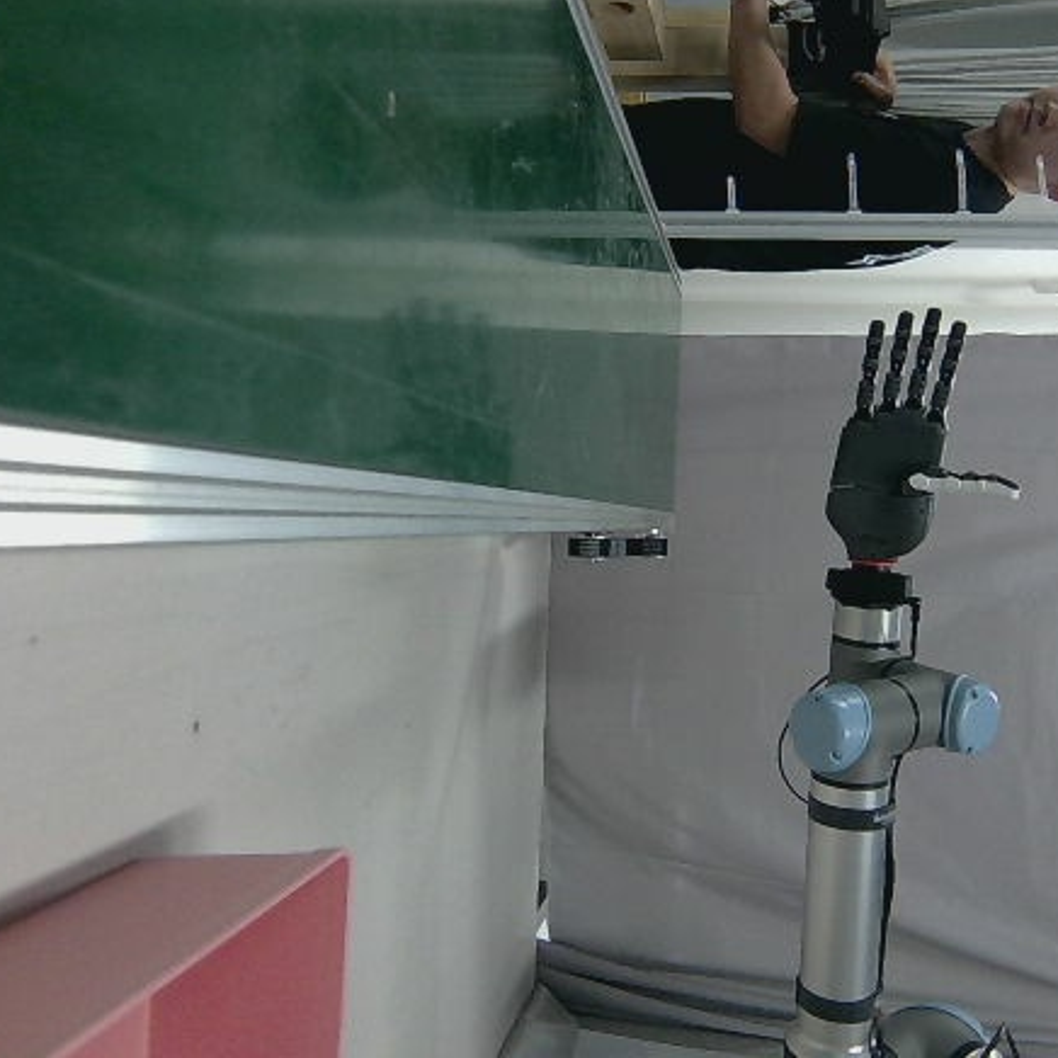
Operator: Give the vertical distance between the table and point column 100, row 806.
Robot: 0.0cm
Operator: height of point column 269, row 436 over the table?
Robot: 20.8cm
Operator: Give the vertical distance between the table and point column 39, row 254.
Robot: 20.8cm
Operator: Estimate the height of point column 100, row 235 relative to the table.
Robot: 20.8cm
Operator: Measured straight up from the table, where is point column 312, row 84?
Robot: 20.8cm
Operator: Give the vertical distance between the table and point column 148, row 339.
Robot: 20.8cm
